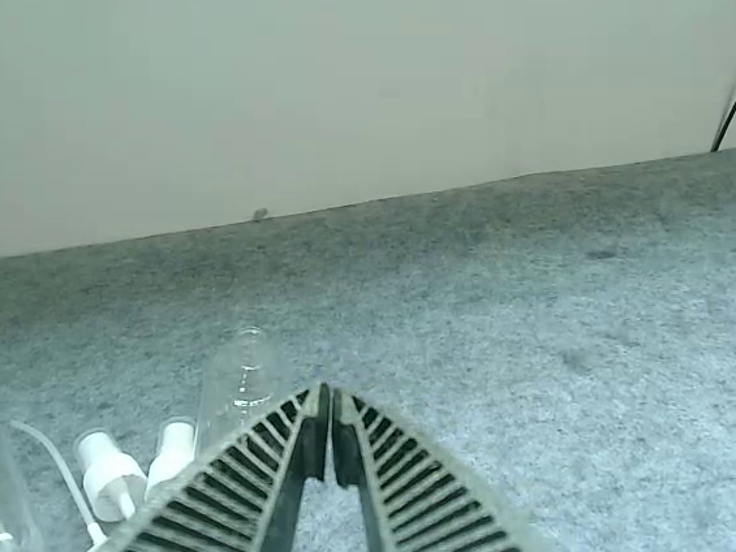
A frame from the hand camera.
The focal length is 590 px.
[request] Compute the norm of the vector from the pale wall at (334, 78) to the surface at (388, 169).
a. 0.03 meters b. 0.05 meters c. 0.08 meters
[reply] c
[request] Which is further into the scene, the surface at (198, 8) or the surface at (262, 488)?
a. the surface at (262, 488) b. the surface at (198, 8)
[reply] b
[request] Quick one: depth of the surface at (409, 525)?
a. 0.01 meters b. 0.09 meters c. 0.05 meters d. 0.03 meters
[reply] b
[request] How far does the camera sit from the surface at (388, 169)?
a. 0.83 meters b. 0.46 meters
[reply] b
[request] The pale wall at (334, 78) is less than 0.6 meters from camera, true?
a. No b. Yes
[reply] b
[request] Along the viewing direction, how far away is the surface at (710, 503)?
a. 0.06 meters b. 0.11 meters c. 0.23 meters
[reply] c
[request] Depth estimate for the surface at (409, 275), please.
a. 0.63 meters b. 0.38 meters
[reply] b
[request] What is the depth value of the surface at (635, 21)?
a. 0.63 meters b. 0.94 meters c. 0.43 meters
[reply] c
